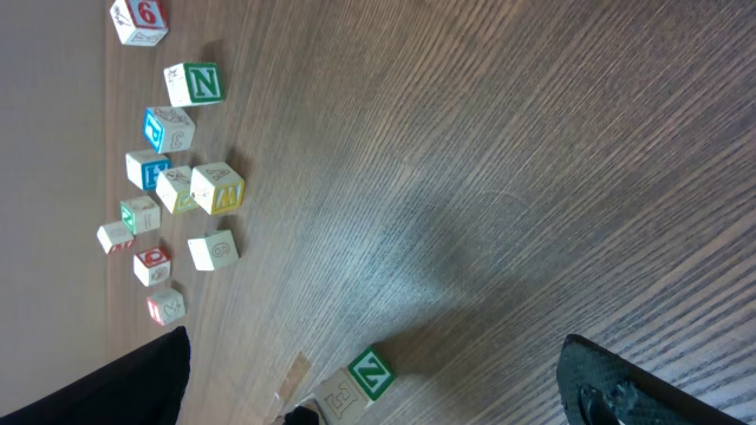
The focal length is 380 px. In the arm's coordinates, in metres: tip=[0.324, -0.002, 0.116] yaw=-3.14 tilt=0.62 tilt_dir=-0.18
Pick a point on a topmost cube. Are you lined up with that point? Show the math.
Topmost cube: pixel (139, 21)
Going straight down, the gripper lands at: (521, 216)
Error right in the image: about -0.316 m
Error up in the image: about 0.113 m
Image right, in the arm's axes = (cos(yaw), sin(yaw)) = (cos(-3.14), sin(-3.14)) = (-1.000, -0.002)
Image up, in the arm's axes = (-sin(yaw), cos(yaw)) = (0.002, -1.000)
Move = error right * image right + error up * image up = -0.316 * (-1.000, -0.002) + 0.113 * (0.002, -1.000) = (0.316, -0.112) m
Goal = tip + move = (0.324, -0.002) + (0.316, -0.112) = (0.640, -0.114) m
Distance to move = sqrt(0.316^2 + (-0.112)^2) = 0.335 m
Lined up (within 0.02 m)? 0.335 >= 0.02, so no
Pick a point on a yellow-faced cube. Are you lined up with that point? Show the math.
Yellow-faced cube: pixel (216, 189)
Going straight down, the gripper lands at: (521, 216)
Error right in the image: about -0.228 m
Error up in the image: about -0.017 m, ignoring height (the point only appears above the landing spot because of the viewpoint)
Image right, in the arm's axes = (cos(yaw), sin(yaw)) = (cos(-3.14), sin(-3.14)) = (-1.000, -0.002)
Image up, in the arm's axes = (-sin(yaw), cos(yaw)) = (0.002, -1.000)
Move = error right * image right + error up * image up = -0.228 * (-1.000, -0.002) + (-0.017) * (0.002, -1.000) = (0.228, 0.017) m
Goal = tip + move = (0.324, -0.002) + (0.228, 0.017) = (0.552, 0.015) m
Distance to move = sqrt(0.228^2 + 0.017^2) = 0.229 m
Lined up (within 0.02 m)? 0.229 >= 0.02, so no
